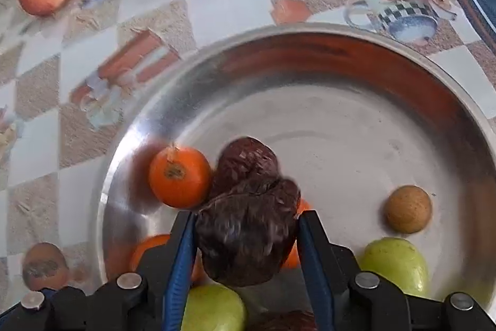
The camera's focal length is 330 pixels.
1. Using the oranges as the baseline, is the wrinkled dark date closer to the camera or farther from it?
Closer.
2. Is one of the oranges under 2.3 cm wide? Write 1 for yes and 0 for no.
0
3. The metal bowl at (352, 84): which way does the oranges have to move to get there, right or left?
Right.
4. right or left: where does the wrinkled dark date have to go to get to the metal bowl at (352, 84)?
Right.
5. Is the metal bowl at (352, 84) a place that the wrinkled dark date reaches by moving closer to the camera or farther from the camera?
Farther.
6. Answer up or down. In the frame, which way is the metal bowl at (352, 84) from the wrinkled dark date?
Up.
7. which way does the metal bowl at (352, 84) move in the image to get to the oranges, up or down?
Down.
